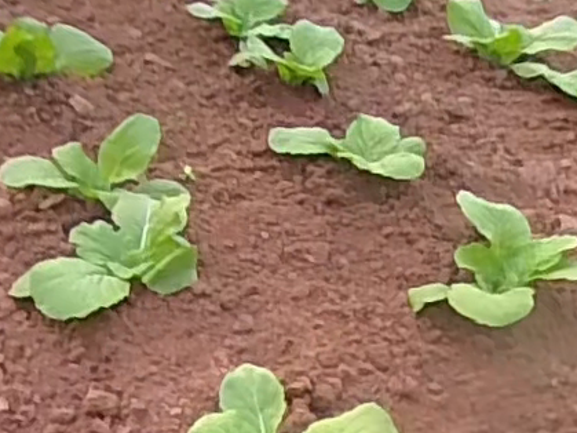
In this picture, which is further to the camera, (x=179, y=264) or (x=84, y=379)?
(x=179, y=264)

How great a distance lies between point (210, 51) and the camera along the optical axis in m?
1.370

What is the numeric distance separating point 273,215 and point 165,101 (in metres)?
0.313

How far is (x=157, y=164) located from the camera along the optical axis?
3.701ft

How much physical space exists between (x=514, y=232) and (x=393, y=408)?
0.290 m

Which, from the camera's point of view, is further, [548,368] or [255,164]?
[255,164]

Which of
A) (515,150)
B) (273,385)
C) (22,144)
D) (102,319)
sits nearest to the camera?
(273,385)

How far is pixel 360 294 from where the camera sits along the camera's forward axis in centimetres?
97.2

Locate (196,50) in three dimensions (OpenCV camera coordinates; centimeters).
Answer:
(-15.2, -27.3, 137.4)

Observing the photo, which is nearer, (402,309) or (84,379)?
(84,379)

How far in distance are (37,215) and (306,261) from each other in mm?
325

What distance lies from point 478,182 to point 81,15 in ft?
2.414

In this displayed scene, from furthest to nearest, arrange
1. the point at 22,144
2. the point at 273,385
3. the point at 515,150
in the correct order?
the point at 515,150
the point at 22,144
the point at 273,385

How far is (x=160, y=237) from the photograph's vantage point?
0.899m

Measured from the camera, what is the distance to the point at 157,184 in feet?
3.511

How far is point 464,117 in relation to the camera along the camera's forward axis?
131.6 cm

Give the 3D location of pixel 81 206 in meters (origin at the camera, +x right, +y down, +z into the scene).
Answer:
(-0.247, -0.012, 0.995)

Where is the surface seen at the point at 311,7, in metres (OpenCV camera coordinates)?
(0.045, -0.397, 1.591)

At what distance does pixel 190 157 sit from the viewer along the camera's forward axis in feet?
3.860

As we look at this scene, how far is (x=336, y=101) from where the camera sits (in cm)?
128.6

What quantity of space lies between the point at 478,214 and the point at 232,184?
0.327m

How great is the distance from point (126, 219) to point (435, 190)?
433 millimetres

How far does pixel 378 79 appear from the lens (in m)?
1.408
